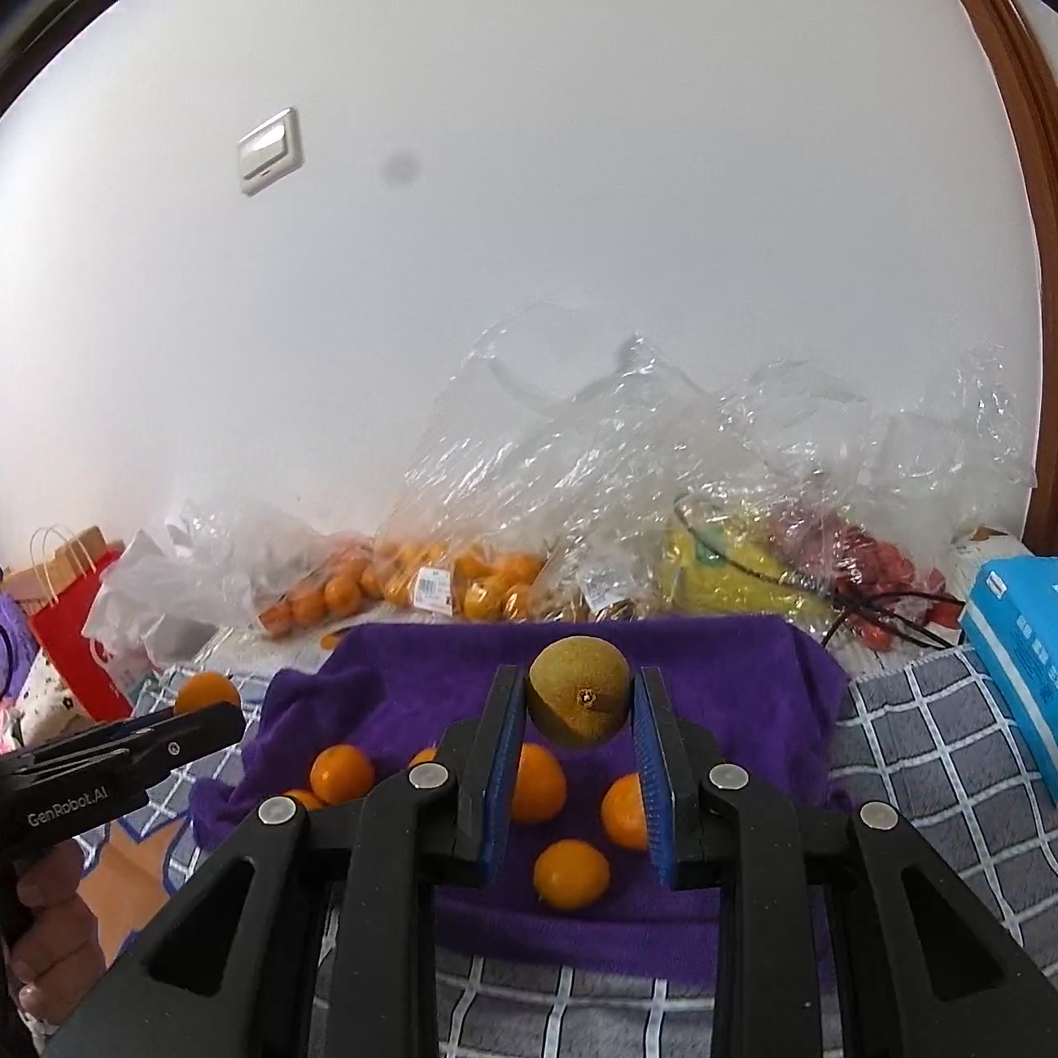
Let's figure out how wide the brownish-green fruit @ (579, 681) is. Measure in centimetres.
2.4 centimetres.
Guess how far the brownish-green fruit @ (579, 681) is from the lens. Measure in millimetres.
111 millimetres.
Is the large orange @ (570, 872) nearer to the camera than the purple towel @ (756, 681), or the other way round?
The large orange.
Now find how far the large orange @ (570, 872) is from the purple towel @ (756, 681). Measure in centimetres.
16.1 centimetres.
